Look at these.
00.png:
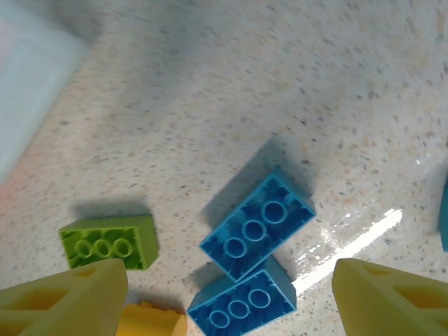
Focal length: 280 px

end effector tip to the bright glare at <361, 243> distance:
4 in
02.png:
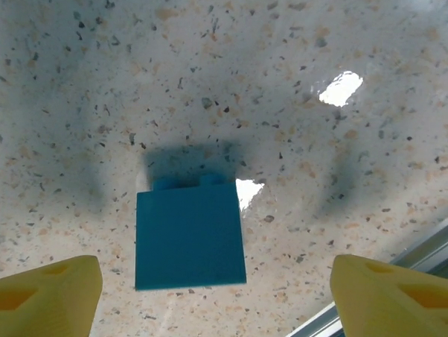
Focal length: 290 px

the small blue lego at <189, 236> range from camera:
3 in
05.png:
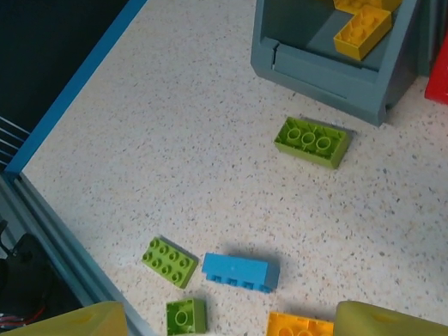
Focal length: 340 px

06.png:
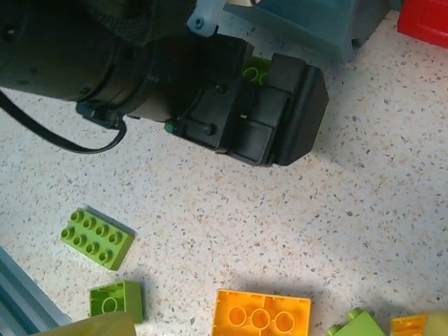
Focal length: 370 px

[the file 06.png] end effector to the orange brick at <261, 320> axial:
4 in
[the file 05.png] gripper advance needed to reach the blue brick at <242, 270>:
6 in
